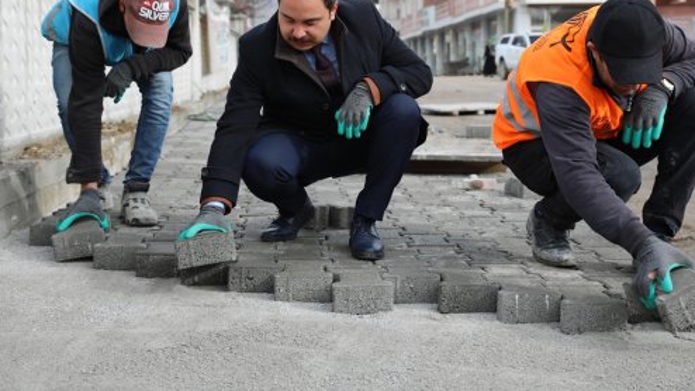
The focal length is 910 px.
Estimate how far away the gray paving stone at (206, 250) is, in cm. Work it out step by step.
Edge pixels: (175, 254), (236, 244)
Actual span: about 22.5 cm
Span in pixels = sqrt((236 - 175)^2 + (254 - 244)^2) = 62 px
Distance = focal length * actual span / span in pixels = 910 * 22.5 / 62 = 330.2 cm
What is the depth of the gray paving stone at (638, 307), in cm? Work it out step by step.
Edge pixels: (630, 282), (637, 323)
Actual span: about 14.1 cm
Span in pixels = sqrt((637 - 630)^2 + (323 - 282)^2) = 42 px
Distance = focal length * actual span / span in pixels = 910 * 14.1 / 42 = 305.5 cm
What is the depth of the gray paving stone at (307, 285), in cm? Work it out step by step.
Edge pixels: (273, 281), (333, 282)
Actual span: about 21.7 cm
Span in pixels = sqrt((333 - 273)^2 + (282 - 281)^2) = 60 px
Distance = focal length * actual span / span in pixels = 910 * 21.7 / 60 = 329.1 cm
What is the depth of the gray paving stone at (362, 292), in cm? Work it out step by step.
Edge pixels: (331, 292), (394, 292)
Actual span: about 22.0 cm
Span in pixels = 394 - 331 = 63 px
Distance = focal length * actual span / span in pixels = 910 * 22.0 / 63 = 317.8 cm
